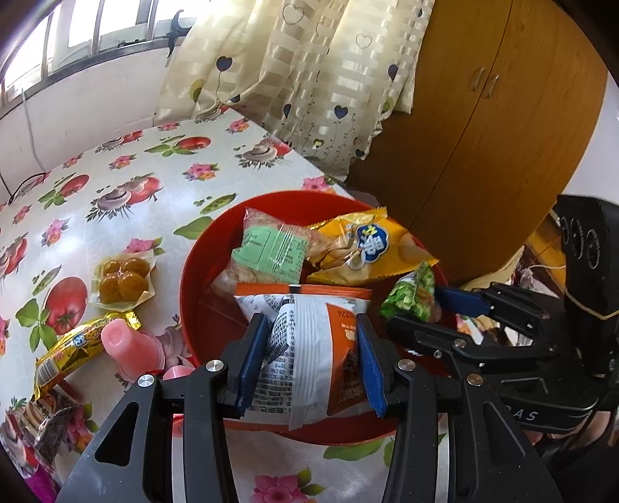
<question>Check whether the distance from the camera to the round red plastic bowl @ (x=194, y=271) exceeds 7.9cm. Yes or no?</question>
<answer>yes</answer>
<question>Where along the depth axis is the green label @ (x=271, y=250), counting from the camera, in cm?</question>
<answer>I'd estimate 15.9cm.</answer>
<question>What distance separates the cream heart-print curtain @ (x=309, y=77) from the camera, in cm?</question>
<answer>Its depth is about 54.4cm.</answer>
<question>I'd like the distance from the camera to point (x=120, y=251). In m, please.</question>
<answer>Roughly 0.195m.</answer>
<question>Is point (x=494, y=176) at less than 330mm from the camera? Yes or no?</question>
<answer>no</answer>
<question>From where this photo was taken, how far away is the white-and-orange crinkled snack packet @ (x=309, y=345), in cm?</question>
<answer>9.2cm, roughly.</answer>
